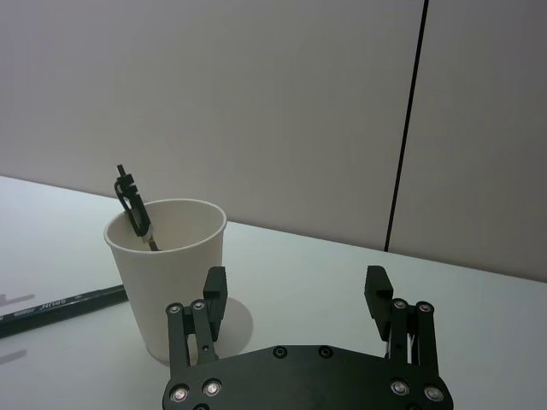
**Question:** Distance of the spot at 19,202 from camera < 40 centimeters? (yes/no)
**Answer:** No

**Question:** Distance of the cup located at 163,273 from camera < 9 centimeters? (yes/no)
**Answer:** No

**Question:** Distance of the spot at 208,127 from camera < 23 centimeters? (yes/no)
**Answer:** No

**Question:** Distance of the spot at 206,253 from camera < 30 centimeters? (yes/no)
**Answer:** Yes

